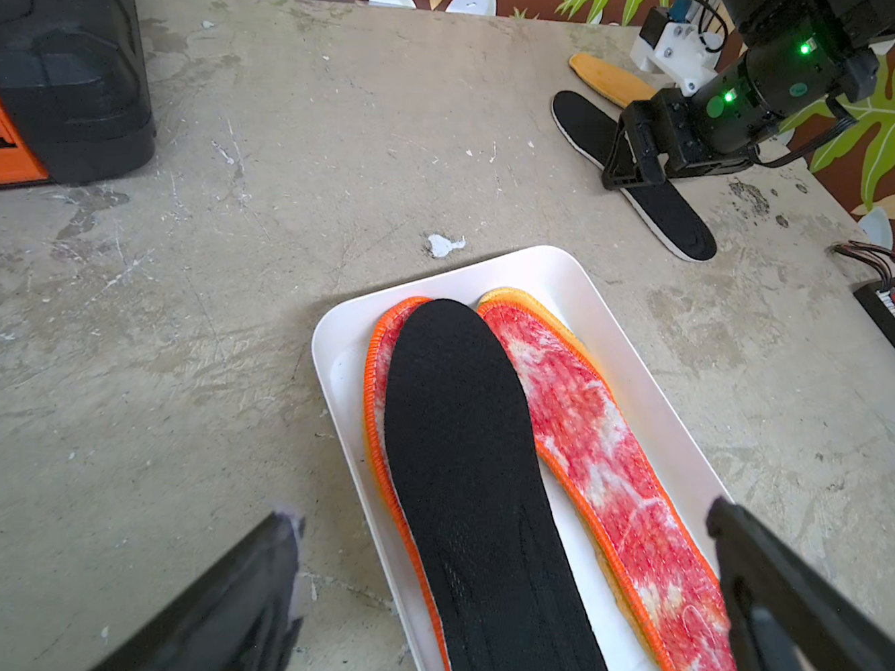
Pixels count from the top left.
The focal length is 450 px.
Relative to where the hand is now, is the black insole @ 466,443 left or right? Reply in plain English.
The side of the gripper that the black insole @ 466,443 is on is the left.
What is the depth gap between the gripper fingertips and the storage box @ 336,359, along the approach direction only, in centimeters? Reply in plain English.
Along the gripper's pointing direction, the storage box @ 336,359 lies ahead of the fingertips by 15.0 centimeters.
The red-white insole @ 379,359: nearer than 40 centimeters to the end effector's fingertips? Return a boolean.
true
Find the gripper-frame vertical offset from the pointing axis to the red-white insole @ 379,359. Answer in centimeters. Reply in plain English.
The up/down offset of the red-white insole @ 379,359 from the tool axis, in the tool frame, is 6.8 centimeters down.
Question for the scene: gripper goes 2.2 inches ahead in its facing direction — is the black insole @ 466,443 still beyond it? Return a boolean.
true
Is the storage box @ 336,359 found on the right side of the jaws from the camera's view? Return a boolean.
false
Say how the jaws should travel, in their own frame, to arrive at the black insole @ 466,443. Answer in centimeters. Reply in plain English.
In the end effector's own frame, reaching the black insole @ 466,443 takes a move of 2.6 centimeters left, 9.5 centimeters down and 11.7 centimeters forward.
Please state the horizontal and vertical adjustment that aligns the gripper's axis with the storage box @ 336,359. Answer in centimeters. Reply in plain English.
Aligning the claw with the storage box @ 336,359 in gripper coordinates takes 10.2 centimeters left and 6.7 centimeters down.
